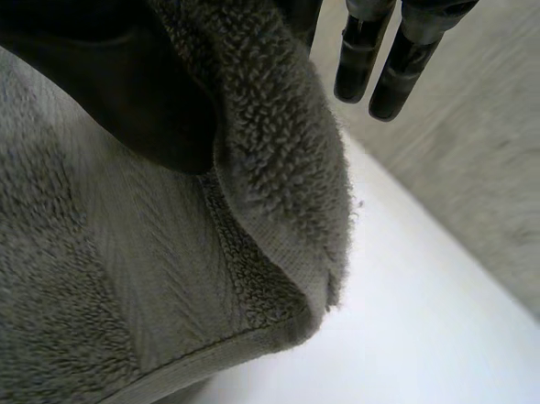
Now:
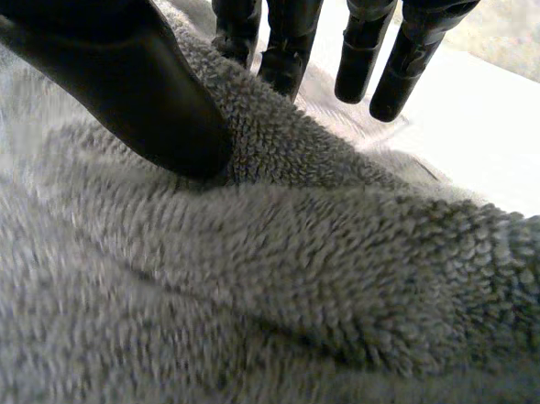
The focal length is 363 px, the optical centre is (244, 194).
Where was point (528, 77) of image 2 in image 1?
[380, 164]
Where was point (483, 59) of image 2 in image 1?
[356, 140]
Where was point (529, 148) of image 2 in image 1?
[367, 218]
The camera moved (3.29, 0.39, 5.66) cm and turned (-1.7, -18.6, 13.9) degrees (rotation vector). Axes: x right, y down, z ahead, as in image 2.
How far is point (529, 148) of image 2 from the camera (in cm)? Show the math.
Same point in image 1: (367, 218)
Lens distortion: small
With the camera's turn undone = (367, 218) rotated by (1.7, 18.6, -13.9) degrees = (521, 159)
Disparity in y = 159 - 148 = 11 px
Pixels from centre = 159 - 194 = -35 px
Depth = (focal length · move down - pixels from centre · move ahead) / disparity = (363 · 0.39 - (-35) · 5.66) / 11 = (141.57 - (-198.1)) / 11 = 339.67 / 11 = 30.9 cm
